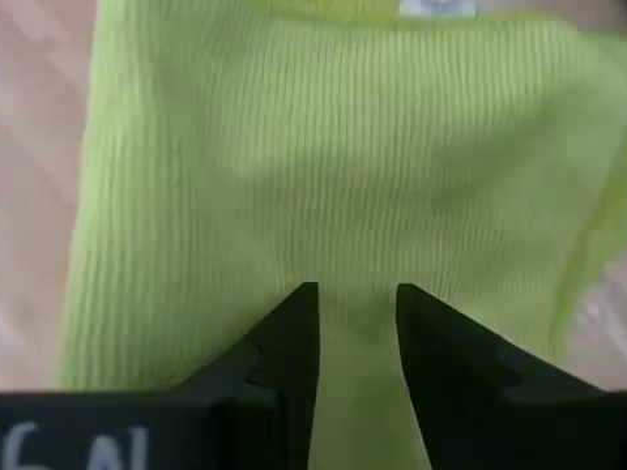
**What's the depth to point (416, 340)? (in mm)**
97 mm

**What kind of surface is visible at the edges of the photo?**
It is a pale, pinkish-brown surface that resembles wood.

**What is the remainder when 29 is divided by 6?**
The remainder is 5.

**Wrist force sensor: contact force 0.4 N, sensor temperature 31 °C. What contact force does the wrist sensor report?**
0.4 N

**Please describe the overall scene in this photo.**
A piece of ribbed fabric in a yellowish-green colour fills most of the view, lying on a pale, pinkish-brown surface. Two dark gripper fingers extend in from the bottom of the image, and light-coloured characters are partly visible in the lower left corner. The image is somewhat blurry.

**In the actual world, the lime green towel near (353, 156) is how far from point (331, 345)? (in mm)**
58 mm

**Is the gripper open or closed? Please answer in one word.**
Open

